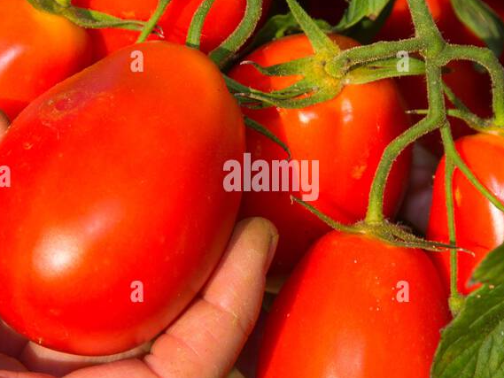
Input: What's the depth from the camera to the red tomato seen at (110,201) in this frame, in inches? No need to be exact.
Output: I'd say 13 in.
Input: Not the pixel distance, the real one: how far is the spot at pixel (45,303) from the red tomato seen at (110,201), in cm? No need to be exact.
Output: Looks like 3 cm.
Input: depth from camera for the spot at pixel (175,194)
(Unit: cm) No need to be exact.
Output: Maybe 34 cm.
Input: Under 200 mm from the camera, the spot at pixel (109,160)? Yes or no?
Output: No.
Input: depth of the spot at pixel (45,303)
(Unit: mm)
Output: 344 mm from the camera.
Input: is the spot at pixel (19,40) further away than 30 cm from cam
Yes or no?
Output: Yes.
